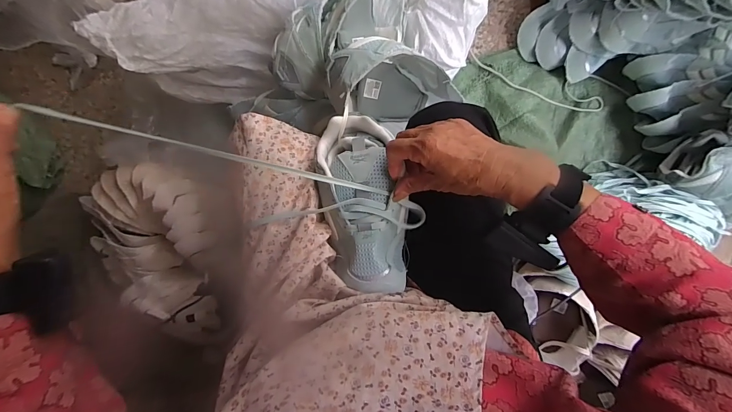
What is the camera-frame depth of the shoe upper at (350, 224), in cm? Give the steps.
Edge pixels: (351, 115), (385, 292)
Physical size parallel to the image plane ≈ 22.1 cm
Size in the image = sqrt((385 - 351)^2 + (292 - 115)^2) = 180 px
Focal length ≈ 340 px
Distance = focal length * physical size / size in the image = 340 * 22.1 / 180 = 41.7 cm
